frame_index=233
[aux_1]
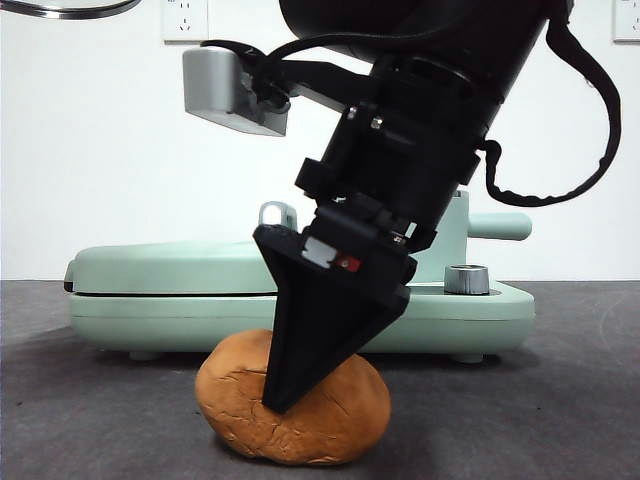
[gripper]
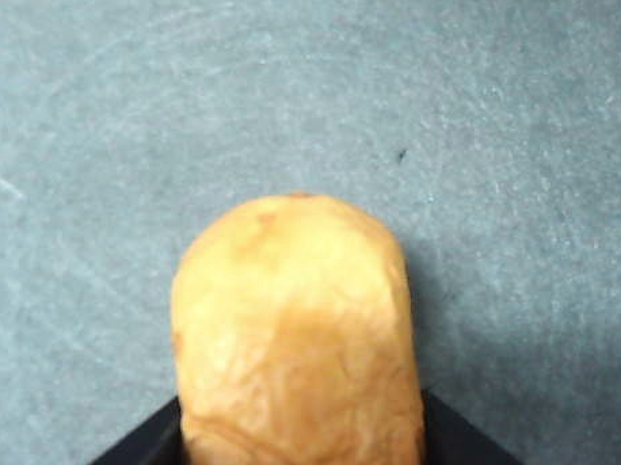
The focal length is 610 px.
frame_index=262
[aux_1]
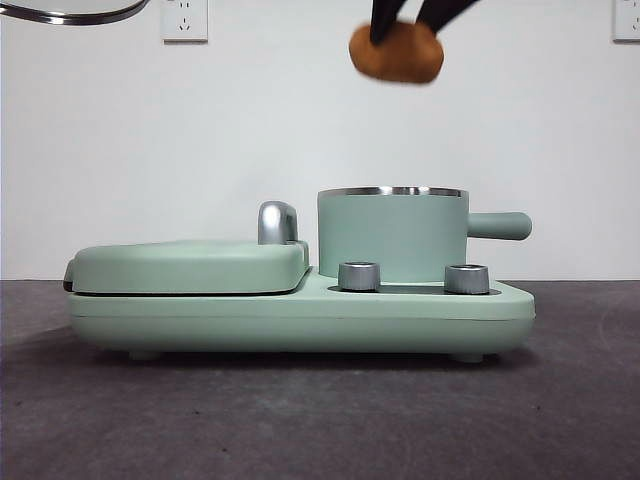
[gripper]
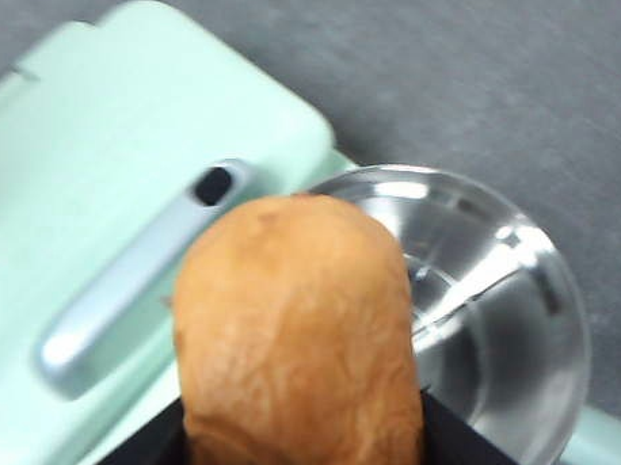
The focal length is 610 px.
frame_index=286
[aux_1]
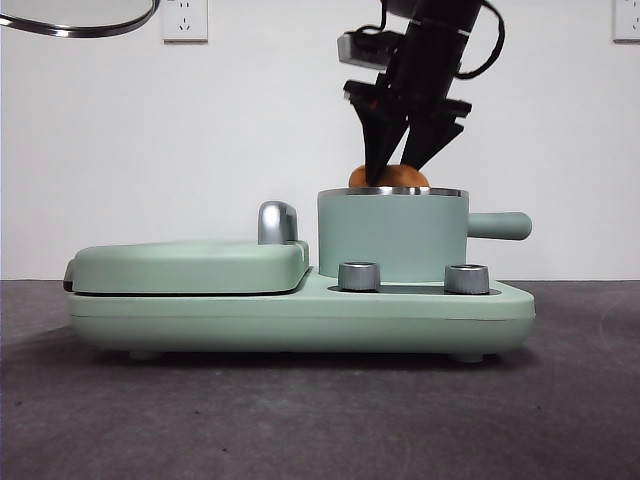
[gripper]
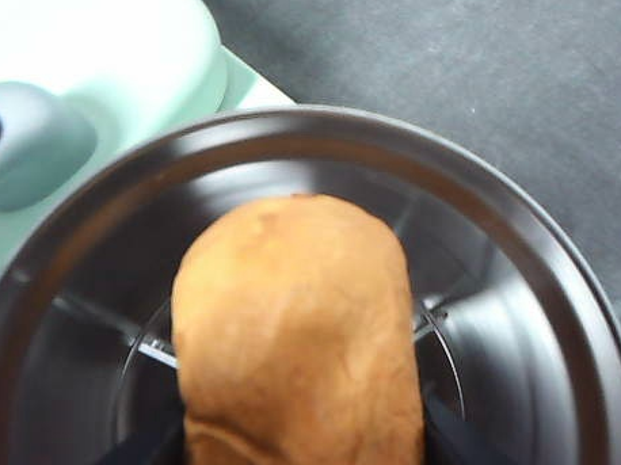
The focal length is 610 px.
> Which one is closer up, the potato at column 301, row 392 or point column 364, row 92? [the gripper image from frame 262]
the potato at column 301, row 392
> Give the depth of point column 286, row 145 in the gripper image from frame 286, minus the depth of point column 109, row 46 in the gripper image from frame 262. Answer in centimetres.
-21.2 cm
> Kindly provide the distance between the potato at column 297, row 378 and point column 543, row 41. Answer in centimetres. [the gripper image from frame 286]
approximately 28.1 cm
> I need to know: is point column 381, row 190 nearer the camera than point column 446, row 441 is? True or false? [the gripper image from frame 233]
false
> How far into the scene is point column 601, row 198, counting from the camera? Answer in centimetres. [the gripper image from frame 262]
approximately 44.4 cm
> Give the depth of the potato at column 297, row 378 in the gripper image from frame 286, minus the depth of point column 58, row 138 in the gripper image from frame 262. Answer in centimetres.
-25.2 cm
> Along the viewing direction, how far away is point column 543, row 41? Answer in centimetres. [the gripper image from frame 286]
approximately 31.4 cm
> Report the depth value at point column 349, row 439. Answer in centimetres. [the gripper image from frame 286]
approximately 8.7 cm
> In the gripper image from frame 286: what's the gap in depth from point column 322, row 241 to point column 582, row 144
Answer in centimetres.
approximately 20.8 cm
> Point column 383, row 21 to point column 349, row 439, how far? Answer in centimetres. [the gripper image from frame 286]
approximately 26.2 cm
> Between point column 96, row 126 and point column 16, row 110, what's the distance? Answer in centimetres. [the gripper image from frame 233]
approximately 2.0 cm
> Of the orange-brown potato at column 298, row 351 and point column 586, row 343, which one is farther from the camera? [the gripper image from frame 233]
point column 586, row 343
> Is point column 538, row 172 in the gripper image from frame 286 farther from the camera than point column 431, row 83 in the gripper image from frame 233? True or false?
true
